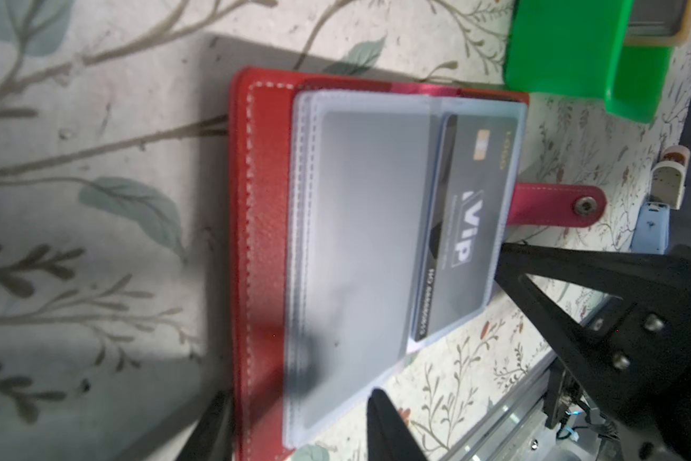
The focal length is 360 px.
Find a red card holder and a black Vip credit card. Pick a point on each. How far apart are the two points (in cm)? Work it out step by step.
Red card holder: pixel (265, 89), depth ≈ 7.4 cm
Black Vip credit card: pixel (477, 139), depth ≈ 13.4 cm
Gap across the image ≈ 7.4 cm
Depth gap = 13.4 - 7.4 = 6.0 cm
Total distance = sqrt(gap across the image^2 + depth gap^2) = sqrt(7.4^2 + 6.0^2) = 9.5 cm
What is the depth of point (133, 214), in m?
0.077
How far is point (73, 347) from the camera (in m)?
0.075
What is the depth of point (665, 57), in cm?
17.2
